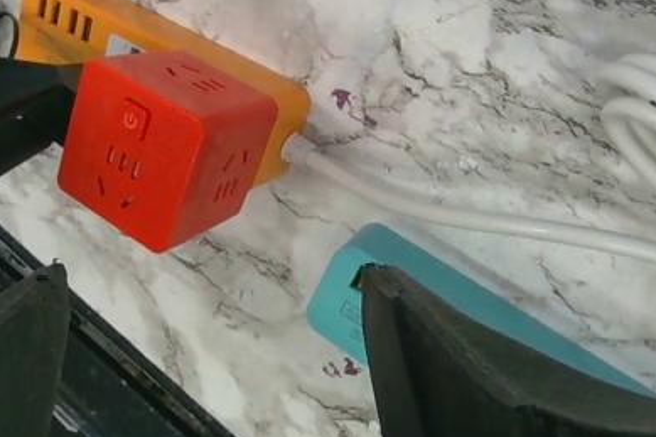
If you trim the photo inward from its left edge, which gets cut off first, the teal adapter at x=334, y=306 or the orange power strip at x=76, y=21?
The orange power strip
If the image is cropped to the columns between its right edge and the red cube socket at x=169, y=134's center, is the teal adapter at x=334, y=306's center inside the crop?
Yes
